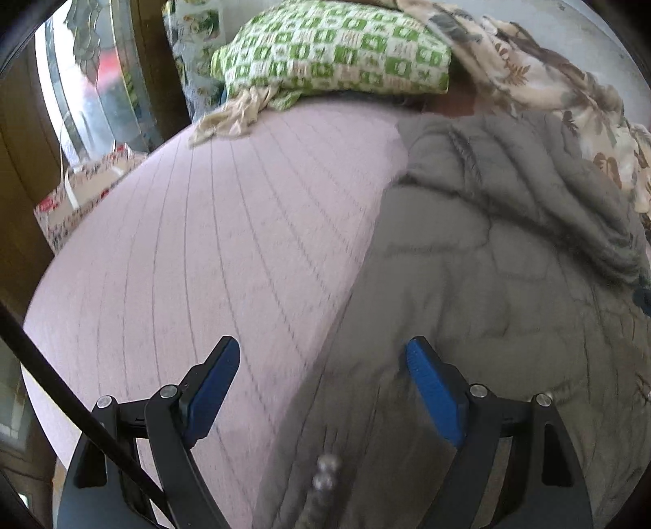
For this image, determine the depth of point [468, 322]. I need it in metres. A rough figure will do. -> 0.13 m from the camera.
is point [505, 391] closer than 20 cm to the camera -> yes
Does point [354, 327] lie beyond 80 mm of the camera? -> yes
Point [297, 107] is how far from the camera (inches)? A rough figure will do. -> 17 in from the camera.
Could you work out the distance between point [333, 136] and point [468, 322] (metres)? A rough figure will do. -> approx 0.34 m
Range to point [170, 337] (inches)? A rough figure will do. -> The camera is 6 in from point [170, 337].
